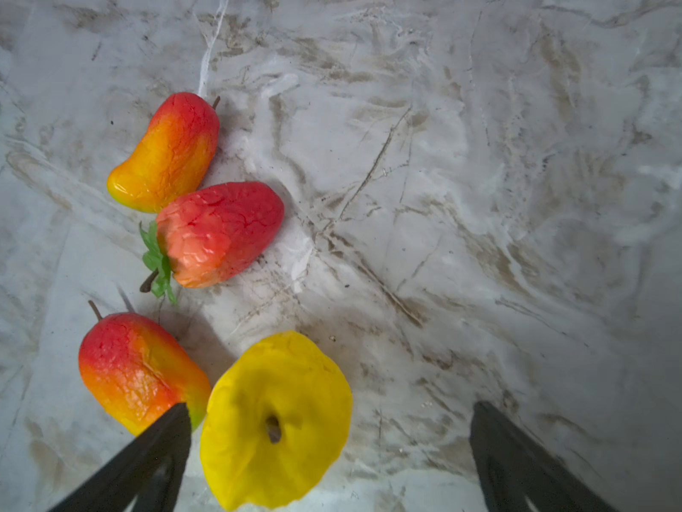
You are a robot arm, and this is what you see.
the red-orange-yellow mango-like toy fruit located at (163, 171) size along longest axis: 7.6cm.
